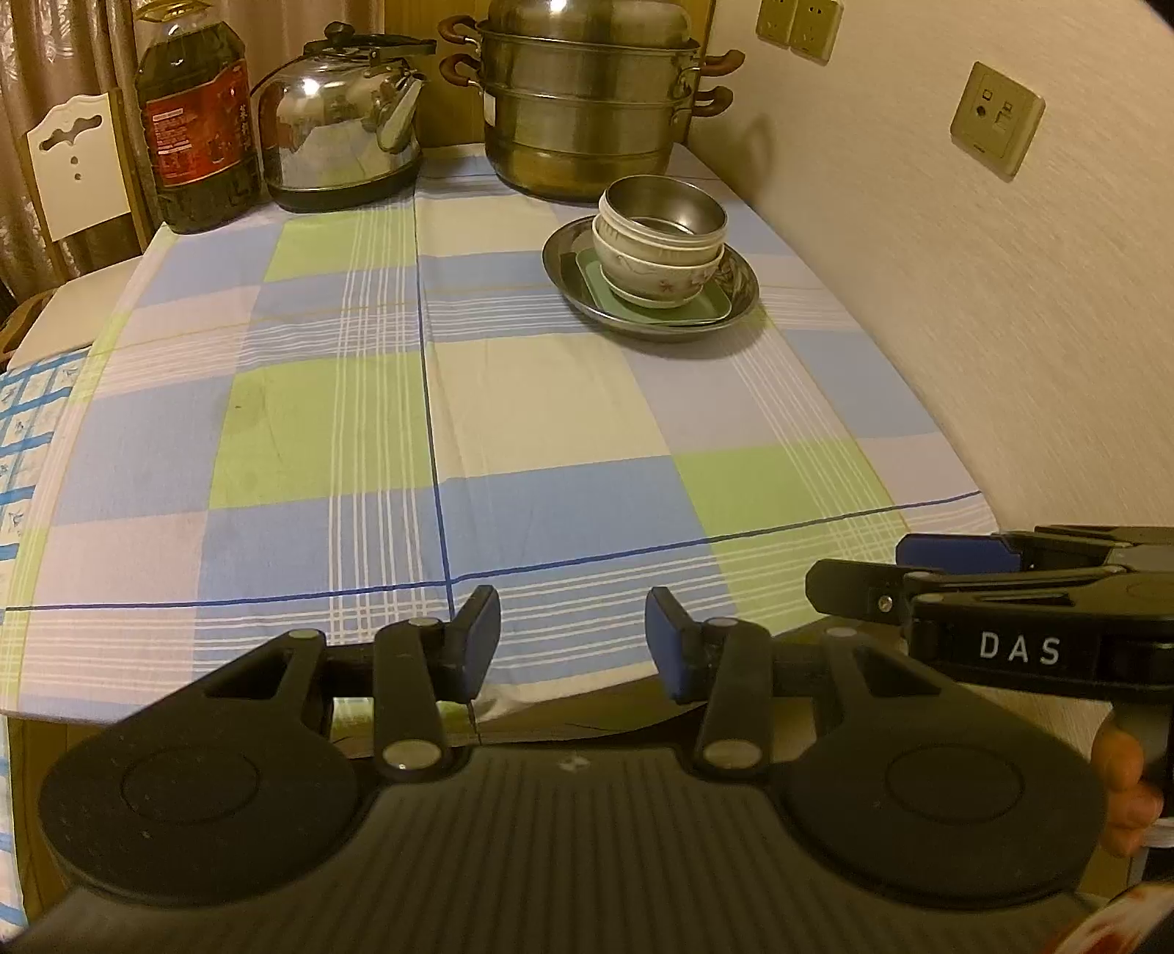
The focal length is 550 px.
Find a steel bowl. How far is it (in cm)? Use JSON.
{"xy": [665, 210], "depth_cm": 49.2}
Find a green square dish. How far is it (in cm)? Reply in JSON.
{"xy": [709, 312], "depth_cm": 50.2}
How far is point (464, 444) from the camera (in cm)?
38.6
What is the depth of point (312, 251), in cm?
53.7
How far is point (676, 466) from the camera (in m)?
0.390
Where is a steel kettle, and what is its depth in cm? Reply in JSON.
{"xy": [342, 125], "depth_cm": 52.6}
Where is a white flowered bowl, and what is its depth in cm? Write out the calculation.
Position in the image: (657, 276)
Endpoints: (598, 258), (708, 280)
Apparent span = √((708 − 598)² + (280 − 258)²) = 112 px
True span ≈ 10.2 cm
Distance = focal length × true span / apparent span = 550 × 10.2 / 112 = 50.1 cm
